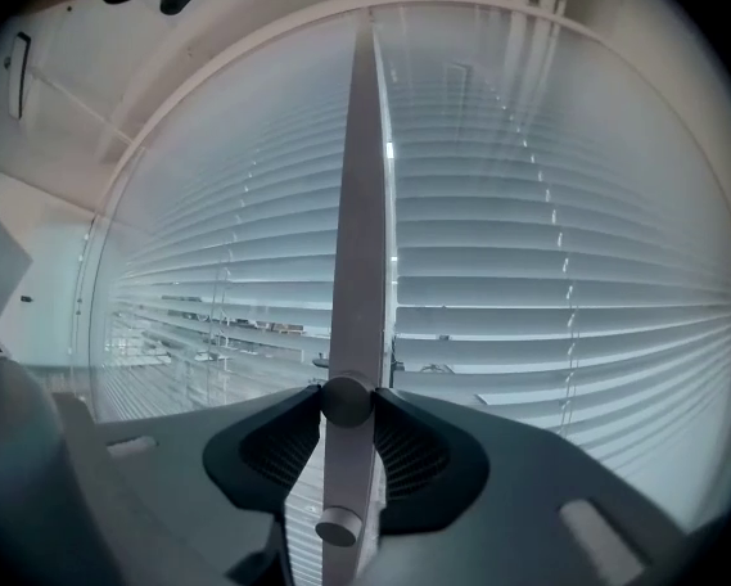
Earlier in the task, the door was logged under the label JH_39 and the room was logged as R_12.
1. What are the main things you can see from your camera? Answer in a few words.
Gripper fingers, a long vertical bar, blinds
2. Is the round grey knob at [346, 404] in front of the spot at [360, 127], as seen from the camera?
Yes
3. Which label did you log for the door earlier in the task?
The door was logged under the label JH_39.
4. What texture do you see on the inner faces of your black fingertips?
They have a dark, ridged texture.
5. Tell me how far into the scene the spot at [520, 396] sits, measured from the camera.
Maybe 12.1 centimeters.
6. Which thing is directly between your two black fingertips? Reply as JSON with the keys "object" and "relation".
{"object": "round grey knob", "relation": "between the two black fingertips"}
